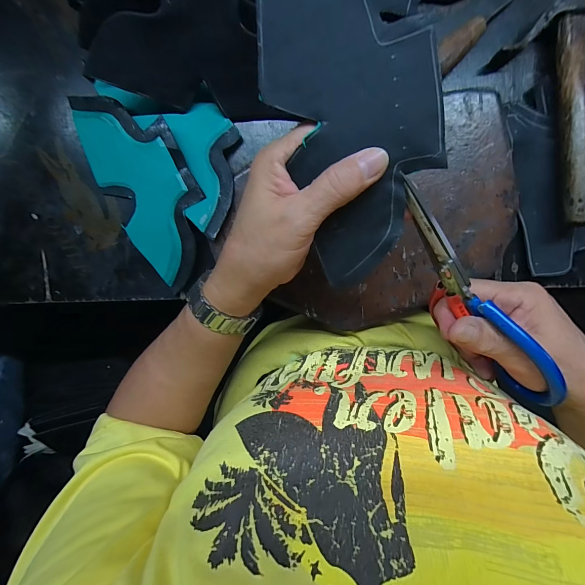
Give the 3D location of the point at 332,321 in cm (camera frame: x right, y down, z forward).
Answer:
(3.7, 2.6, 28.0)

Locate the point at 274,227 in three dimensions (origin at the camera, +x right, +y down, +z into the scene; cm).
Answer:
(-1.0, -3.6, 17.1)

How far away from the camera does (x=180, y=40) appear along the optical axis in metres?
0.229

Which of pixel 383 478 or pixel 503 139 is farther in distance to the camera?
pixel 503 139

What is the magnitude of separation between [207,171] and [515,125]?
0.899 ft

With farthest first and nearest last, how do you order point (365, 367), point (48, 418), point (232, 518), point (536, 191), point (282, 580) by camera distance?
point (48, 418), point (536, 191), point (365, 367), point (232, 518), point (282, 580)

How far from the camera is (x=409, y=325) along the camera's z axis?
0.996ft

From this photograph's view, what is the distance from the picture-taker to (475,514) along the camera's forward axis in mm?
140

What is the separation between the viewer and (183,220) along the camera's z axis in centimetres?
27.0

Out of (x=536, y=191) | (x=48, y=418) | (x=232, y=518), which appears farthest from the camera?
(x=48, y=418)

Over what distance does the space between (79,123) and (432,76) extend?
0.289m

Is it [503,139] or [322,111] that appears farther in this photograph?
[503,139]

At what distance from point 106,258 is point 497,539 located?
0.347 meters

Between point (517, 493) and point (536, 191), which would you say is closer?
point (517, 493)

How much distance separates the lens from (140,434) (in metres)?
0.244

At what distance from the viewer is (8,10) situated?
10.44 inches

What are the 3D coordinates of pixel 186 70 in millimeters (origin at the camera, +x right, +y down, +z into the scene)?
(-85, -179, 244)

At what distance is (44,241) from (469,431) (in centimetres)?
38.4

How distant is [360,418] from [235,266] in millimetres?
120

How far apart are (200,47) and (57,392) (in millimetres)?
553

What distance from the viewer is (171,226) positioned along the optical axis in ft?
0.895

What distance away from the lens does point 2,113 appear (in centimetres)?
27.8

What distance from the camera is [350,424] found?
18.1 cm
